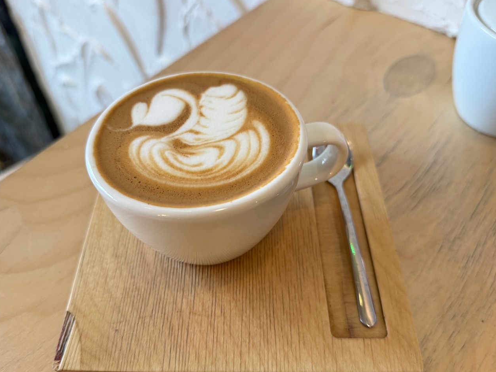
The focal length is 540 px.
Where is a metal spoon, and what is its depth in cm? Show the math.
Position in the image: (352, 243)
Opposite edges: (324, 145), (370, 326)
Size in pixels = sqrt((370 - 324)^2 + (326 - 145)^2) = 187 px
True size ≈ 9.4 cm
Depth = focal length * true size / size in pixels = 540 * 9.4 / 187 = 27.1 cm
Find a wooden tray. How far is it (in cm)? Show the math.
Position in the image: (246, 301)
Opposite edges: (63, 328), (403, 284)
Size in pixels = sqrt((403 - 63)^2 + (328 - 284)^2) = 343 px
True size ≈ 16.5 cm
Depth = focal length * true size / size in pixels = 540 * 16.5 / 343 = 26.0 cm
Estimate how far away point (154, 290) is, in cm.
26.8
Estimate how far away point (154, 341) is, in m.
0.248
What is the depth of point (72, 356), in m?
0.242
